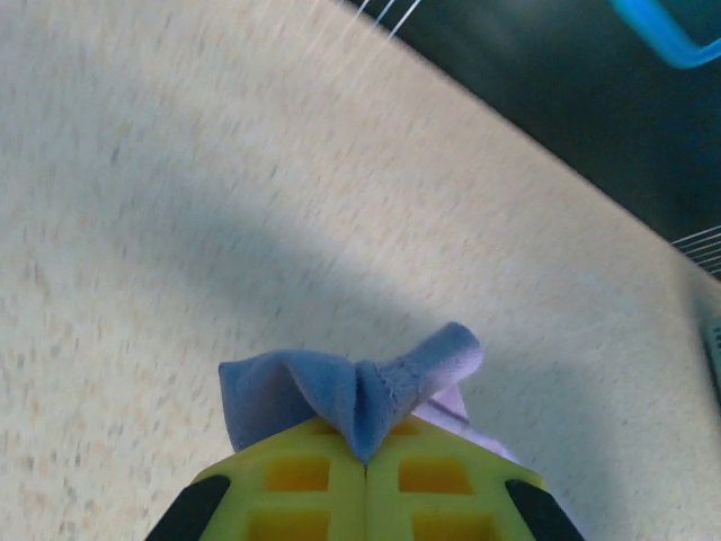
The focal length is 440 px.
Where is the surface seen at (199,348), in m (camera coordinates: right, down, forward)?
(-0.086, 0.042, 0.234)

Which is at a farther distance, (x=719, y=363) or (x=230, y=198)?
(x=719, y=363)

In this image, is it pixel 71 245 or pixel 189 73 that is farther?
pixel 189 73

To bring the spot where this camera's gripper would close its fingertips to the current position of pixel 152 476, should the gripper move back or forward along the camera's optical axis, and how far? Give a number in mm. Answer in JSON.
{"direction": "forward", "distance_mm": 111}

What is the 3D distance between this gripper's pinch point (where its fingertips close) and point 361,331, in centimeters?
19.9

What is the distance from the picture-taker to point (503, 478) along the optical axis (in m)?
0.063

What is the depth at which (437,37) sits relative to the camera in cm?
41.4

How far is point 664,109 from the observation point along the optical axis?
0.440 meters

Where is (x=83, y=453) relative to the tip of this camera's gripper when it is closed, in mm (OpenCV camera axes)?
(-124, 47, 100)

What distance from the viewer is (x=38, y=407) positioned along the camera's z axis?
0.622ft

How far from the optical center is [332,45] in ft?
1.198

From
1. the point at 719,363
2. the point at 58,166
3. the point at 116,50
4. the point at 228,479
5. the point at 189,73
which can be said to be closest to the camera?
the point at 228,479

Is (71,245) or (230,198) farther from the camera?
(230,198)

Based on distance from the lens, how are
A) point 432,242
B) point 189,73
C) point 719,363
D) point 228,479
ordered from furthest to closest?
1. point 719,363
2. point 432,242
3. point 189,73
4. point 228,479

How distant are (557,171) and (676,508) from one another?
0.366 meters

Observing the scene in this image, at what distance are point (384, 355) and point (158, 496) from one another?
153 millimetres

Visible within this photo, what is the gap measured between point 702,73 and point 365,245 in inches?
14.33

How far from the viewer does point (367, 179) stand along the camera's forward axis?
1.111 feet

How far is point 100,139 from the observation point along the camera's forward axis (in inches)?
9.42

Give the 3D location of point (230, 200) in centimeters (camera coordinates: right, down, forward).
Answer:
(-8.0, -4.3, 27.0)

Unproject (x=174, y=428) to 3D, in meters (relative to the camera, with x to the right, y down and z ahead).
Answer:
(-0.092, 0.078, 0.215)

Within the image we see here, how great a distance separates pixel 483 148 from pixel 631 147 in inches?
7.34

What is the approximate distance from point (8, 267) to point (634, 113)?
21.11 inches

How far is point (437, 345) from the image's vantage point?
0.272ft

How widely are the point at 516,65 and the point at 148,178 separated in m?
0.359

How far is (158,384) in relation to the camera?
21.8cm

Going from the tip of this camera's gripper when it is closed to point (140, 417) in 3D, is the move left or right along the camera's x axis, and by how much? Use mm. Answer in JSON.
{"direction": "left", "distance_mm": 107}
